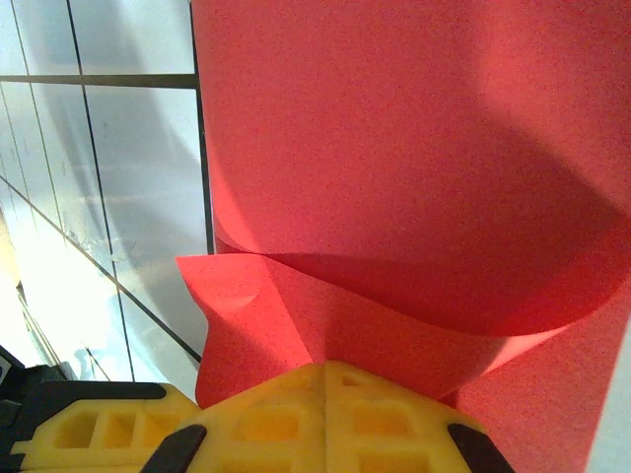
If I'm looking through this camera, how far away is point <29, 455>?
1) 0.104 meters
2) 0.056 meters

1) 0.104 meters

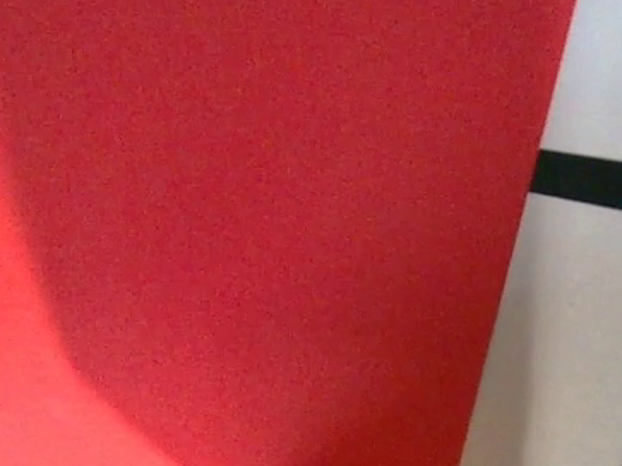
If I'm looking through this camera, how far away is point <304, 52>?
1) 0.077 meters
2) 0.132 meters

1) 0.077 meters

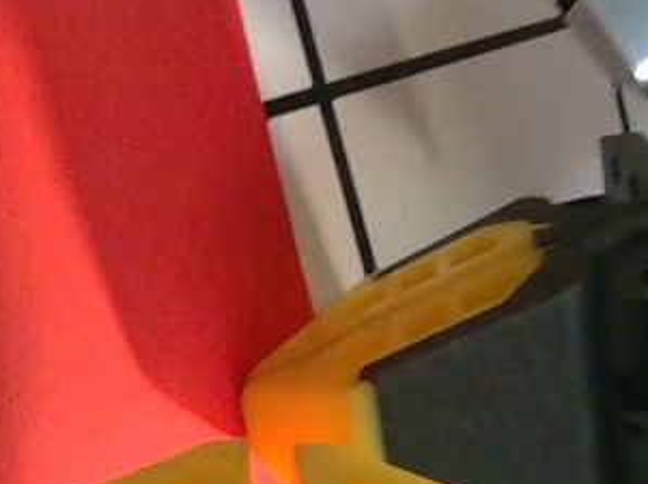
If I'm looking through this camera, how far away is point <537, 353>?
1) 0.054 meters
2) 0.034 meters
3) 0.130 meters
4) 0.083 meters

3) 0.130 meters

